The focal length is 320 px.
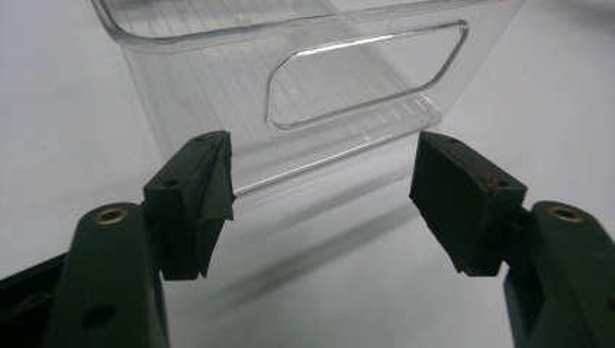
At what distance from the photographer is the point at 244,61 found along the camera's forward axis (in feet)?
0.622

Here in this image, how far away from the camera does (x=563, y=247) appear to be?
62 millimetres

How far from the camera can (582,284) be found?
5.4cm

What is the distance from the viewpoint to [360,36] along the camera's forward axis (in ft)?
0.311

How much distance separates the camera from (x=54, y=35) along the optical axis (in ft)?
0.588

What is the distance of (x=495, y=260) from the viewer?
0.080 metres

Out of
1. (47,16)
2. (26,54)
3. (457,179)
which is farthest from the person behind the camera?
(47,16)

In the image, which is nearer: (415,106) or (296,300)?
(296,300)

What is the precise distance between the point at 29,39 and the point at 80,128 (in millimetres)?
78

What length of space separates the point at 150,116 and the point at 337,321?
0.128m

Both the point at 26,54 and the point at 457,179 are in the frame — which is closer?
the point at 457,179

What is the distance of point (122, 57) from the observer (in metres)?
0.176

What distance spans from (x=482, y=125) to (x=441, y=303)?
11.9 centimetres

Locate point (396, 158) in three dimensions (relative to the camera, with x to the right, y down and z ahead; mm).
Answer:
(48, -8, 166)

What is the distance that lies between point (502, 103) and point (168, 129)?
20.8 cm

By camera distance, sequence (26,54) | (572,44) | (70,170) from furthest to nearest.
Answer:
(572,44), (26,54), (70,170)

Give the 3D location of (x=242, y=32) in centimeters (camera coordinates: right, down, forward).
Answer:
(-1.5, -3.3, 7.4)

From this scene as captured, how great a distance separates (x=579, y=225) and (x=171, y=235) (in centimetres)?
9.1

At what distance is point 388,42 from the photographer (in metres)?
0.229

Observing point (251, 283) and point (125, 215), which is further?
point (251, 283)

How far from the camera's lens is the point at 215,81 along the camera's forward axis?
17.5 cm

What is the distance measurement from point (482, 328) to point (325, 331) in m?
0.063

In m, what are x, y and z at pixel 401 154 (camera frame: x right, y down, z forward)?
(0.051, -0.010, 0.168)
